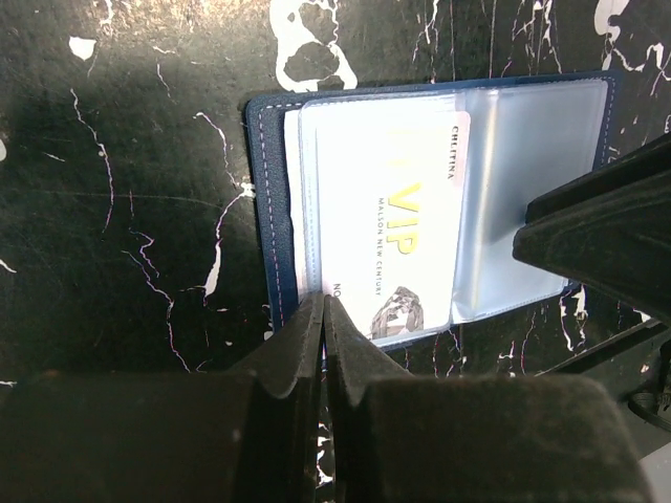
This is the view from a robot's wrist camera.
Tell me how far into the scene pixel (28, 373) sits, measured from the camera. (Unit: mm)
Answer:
Depth: 127 millimeters.
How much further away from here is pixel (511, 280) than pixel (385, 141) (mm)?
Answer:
Around 43 millimeters deeper.
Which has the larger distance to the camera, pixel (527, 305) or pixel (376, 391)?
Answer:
Farther: pixel (527, 305)
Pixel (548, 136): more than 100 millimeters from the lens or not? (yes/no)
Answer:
yes
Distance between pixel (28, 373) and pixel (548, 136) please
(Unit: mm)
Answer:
203 millimeters
